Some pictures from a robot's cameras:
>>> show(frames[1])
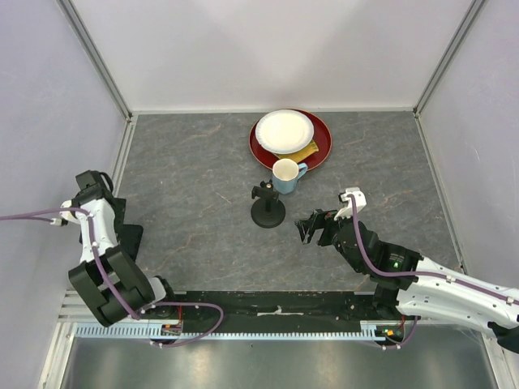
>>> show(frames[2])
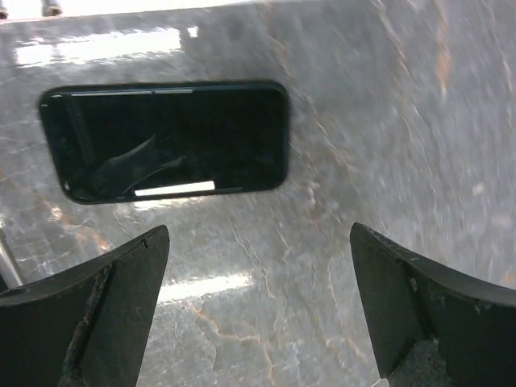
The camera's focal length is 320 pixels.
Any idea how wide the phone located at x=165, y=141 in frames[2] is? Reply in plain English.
7.7 cm, roughly.
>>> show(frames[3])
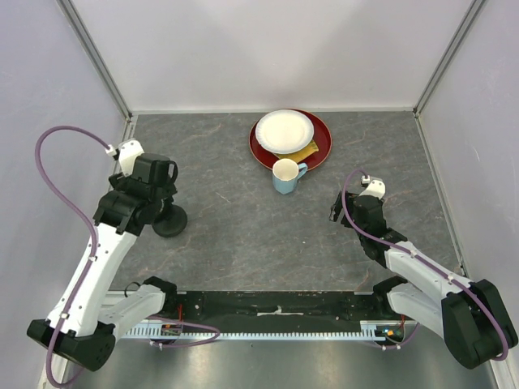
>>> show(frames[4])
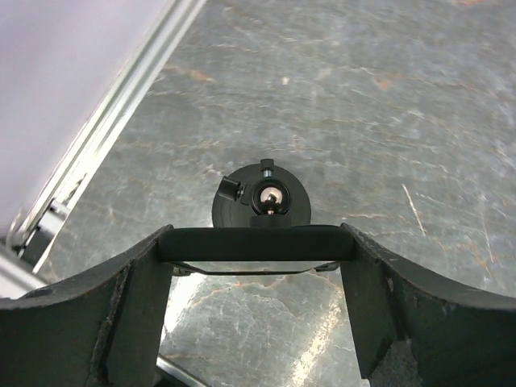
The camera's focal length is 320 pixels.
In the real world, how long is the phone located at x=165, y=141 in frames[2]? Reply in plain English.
That's around 15.4 cm.
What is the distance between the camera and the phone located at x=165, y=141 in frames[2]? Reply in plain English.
The depth is 20.4 cm.
